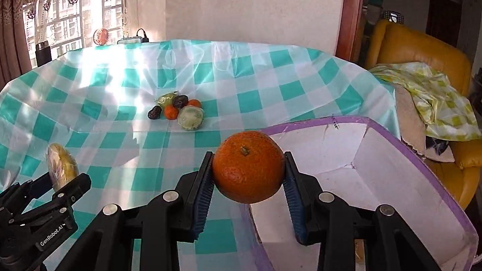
If the orange seen at column 249, row 160 were moved halfway toward the yellow armchair seen at column 394, row 42, would it then be right of the yellow armchair seen at column 394, row 42 in the camera's view?
No.
After turning this image 90 degrees to the right, is the dark round fruit seen at column 154, row 113 in the top or bottom half?
Top.
Were the orange seen at column 249, row 160 swapped with the dark round fruit seen at column 154, row 113, would the orange seen at column 249, row 160 move toward the right side of the frame?
No.
When handing tools across in bottom-to-top image order, which of the orange seen at column 249, row 160 or the yellow armchair seen at column 394, row 42 passes over first?
The orange.
To bring the camera into contact with one of the orange seen at column 249, row 160 or the yellow armchair seen at column 394, row 42, which needs less travel?
The orange.
